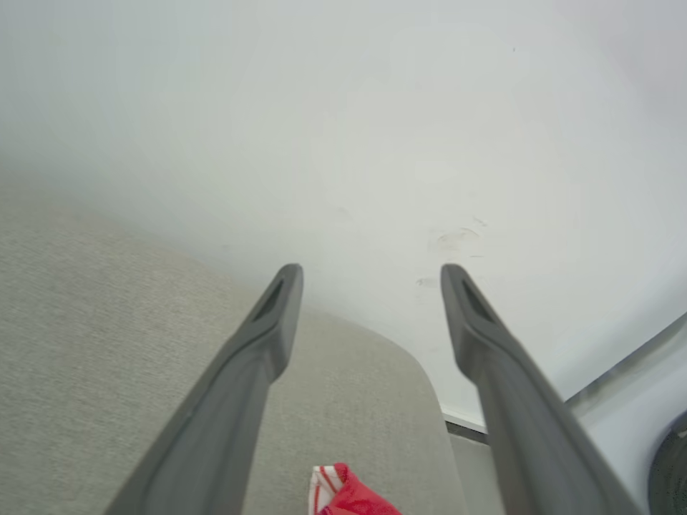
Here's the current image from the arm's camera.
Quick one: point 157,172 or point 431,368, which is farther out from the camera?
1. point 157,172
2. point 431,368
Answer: 2. point 431,368
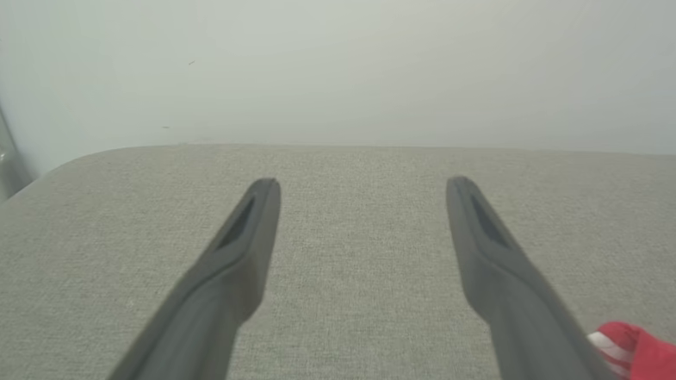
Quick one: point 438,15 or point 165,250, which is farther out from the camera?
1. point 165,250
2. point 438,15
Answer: 2. point 438,15
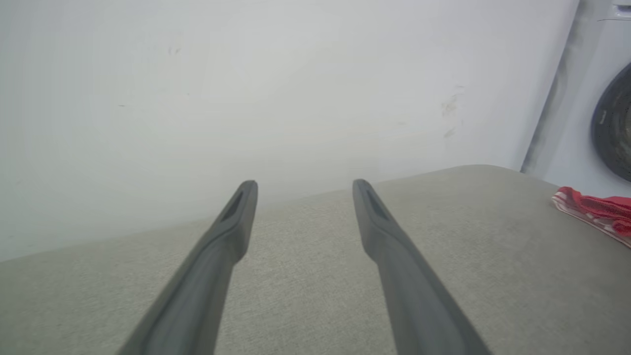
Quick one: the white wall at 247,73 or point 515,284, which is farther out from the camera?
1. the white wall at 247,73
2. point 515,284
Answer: 1. the white wall at 247,73
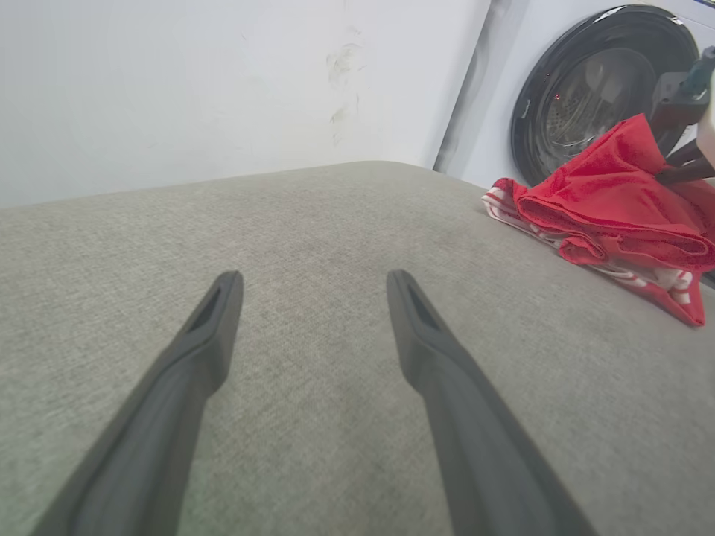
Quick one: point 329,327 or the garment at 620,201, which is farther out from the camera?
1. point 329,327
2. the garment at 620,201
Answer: 2. the garment at 620,201
